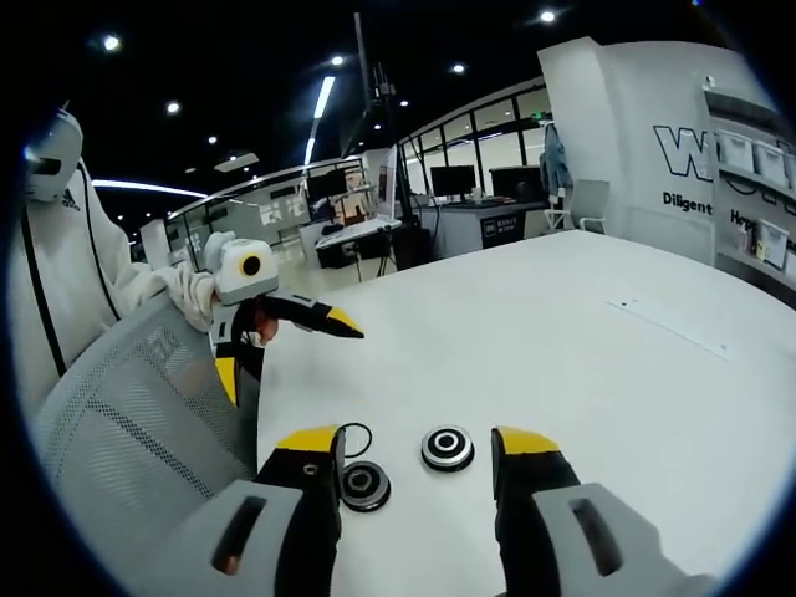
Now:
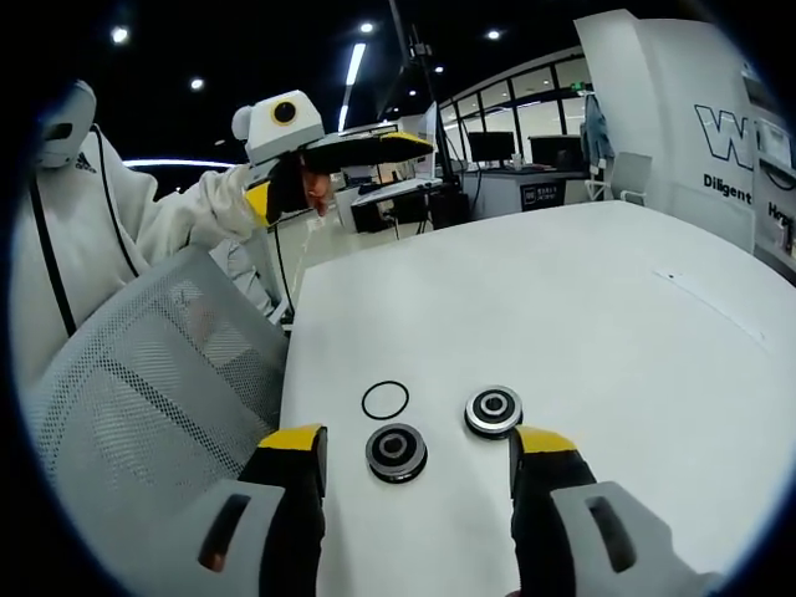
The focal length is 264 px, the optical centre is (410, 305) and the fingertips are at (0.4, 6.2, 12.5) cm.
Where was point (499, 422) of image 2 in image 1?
[453, 456]
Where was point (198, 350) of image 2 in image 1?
[179, 394]
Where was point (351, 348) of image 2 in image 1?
[318, 392]
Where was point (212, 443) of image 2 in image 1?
[198, 480]
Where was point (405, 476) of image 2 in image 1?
[373, 506]
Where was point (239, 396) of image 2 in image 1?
[218, 438]
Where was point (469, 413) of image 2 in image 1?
[425, 450]
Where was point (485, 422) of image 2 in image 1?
[440, 457]
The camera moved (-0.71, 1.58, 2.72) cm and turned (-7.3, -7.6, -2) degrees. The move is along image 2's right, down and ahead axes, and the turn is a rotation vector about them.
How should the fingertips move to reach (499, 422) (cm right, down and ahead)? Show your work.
Same point in image 1: (453, 456)
Lens distortion: too large to triangulate
Estimated depth ≈ 16.2 cm
Right of the camera ≈ 6.1 cm
Down from the camera ≈ 8.0 cm
From the fingertips = (right, down, depth) − fingertips = (6.1, 8.0, 16.2) − (0.4, 6.2, 12.5) = (5.7, 1.8, 3.7) cm
Between the fingers? no
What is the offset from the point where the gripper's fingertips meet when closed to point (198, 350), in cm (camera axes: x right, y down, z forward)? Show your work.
Same point in image 1: (179, 394)
Lens distortion: too large to triangulate
Estimated depth ≈ 20.1 cm
Right of the camera ≈ -21.6 cm
Down from the camera ≈ 4.5 cm
From the fingertips = (right, down, depth) − fingertips = (-21.6, 4.5, 20.1) − (0.4, 6.2, 12.5) = (-22.0, -1.7, 7.6) cm
Between the fingers? no
